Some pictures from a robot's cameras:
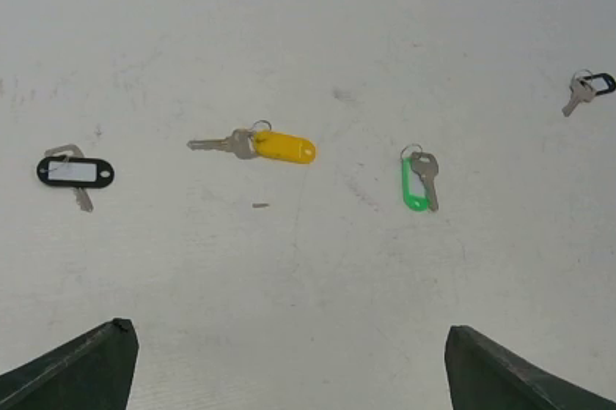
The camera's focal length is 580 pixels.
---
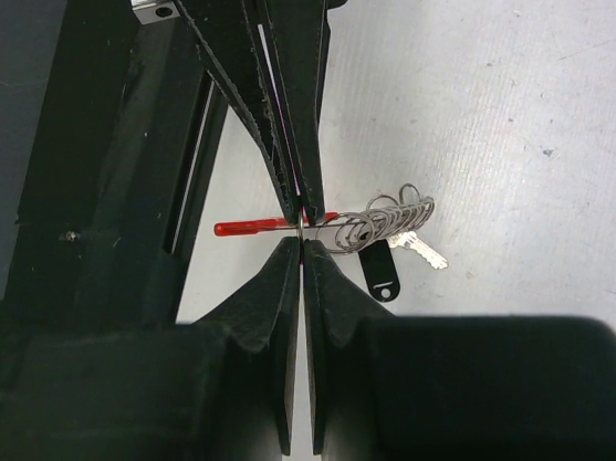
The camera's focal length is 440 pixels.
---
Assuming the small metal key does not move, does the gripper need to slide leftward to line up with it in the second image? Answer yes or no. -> no
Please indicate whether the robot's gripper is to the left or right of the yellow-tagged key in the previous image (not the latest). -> right
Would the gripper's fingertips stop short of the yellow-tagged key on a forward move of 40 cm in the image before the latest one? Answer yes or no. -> no
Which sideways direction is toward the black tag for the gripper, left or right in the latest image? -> right
